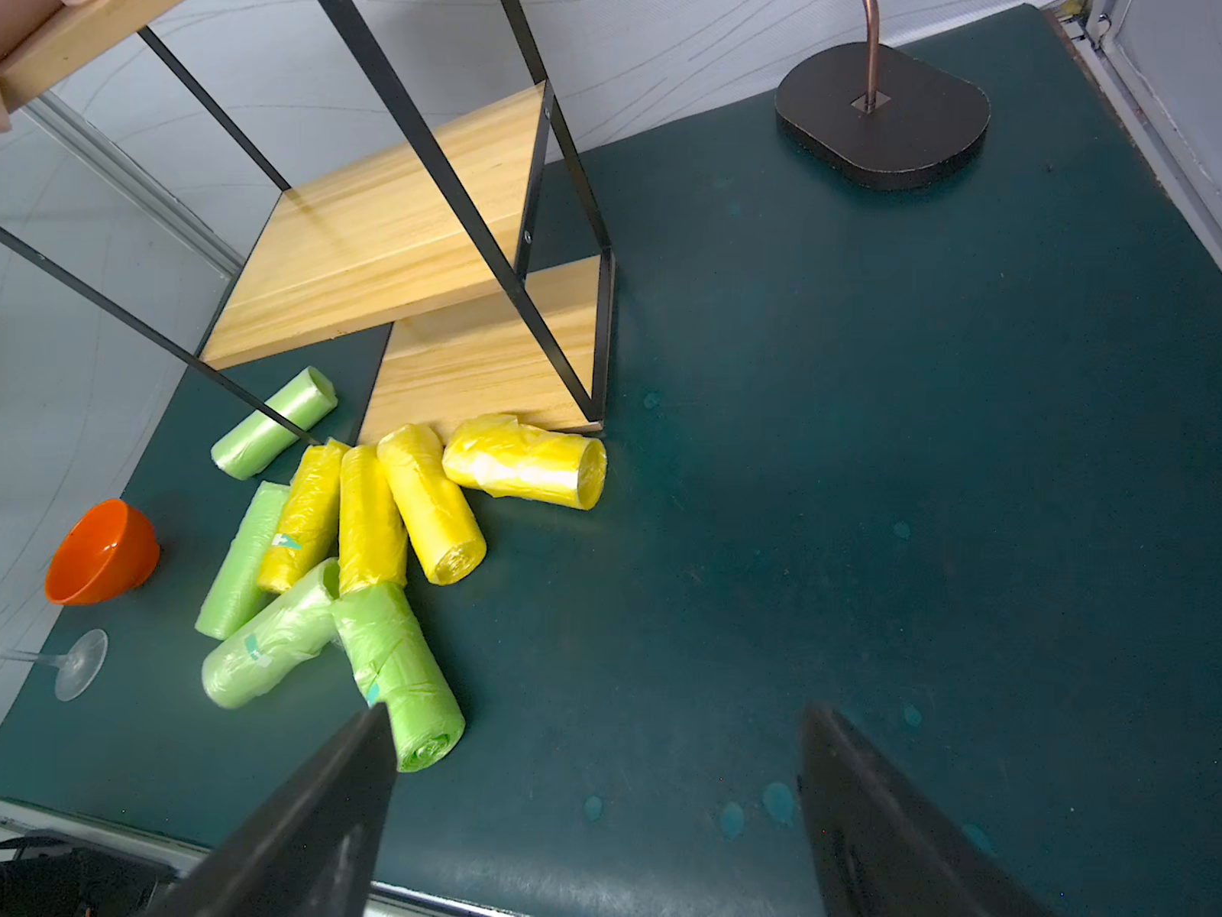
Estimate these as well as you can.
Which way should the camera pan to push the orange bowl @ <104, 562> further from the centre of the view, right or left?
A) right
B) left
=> A)
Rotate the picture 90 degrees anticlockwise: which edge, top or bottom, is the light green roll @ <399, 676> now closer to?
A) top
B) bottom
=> B)
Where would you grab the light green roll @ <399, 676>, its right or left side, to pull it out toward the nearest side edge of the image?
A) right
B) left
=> B)
